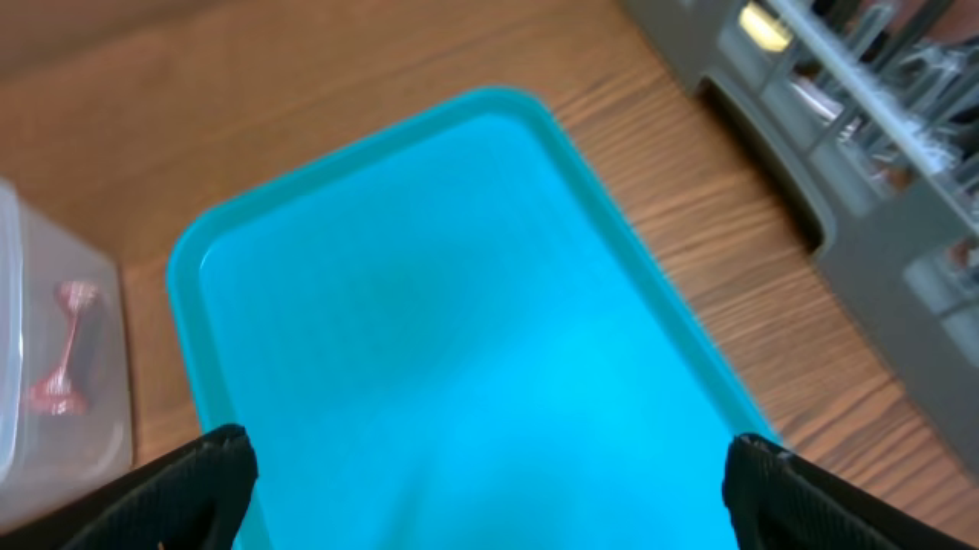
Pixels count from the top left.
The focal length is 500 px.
> The spoon at (x=55, y=399) - right of the hand or not? True or false?
false
> Robot self-check: advance 0.066 m in gripper direction; still short of the spoon at (x=55, y=399)? True or false?
true
